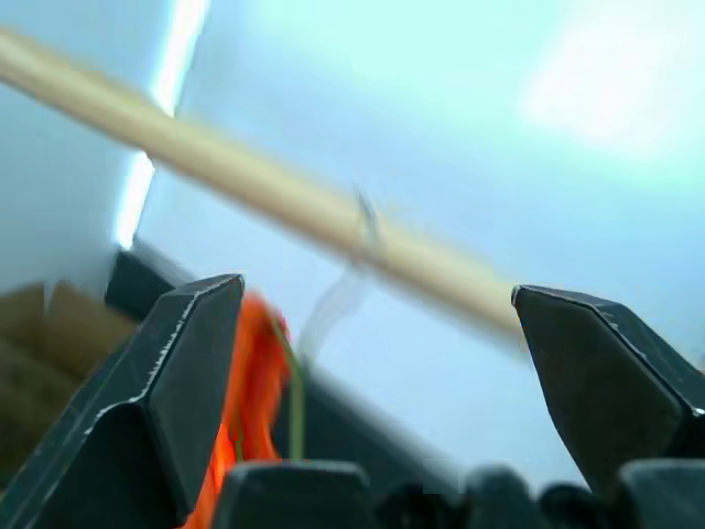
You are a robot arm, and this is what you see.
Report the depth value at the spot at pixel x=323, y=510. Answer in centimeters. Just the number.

5.1

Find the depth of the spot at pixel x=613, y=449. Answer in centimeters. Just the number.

7.1

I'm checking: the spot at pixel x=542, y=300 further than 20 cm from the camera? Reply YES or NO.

NO.

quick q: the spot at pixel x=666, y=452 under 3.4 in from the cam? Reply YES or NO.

YES.

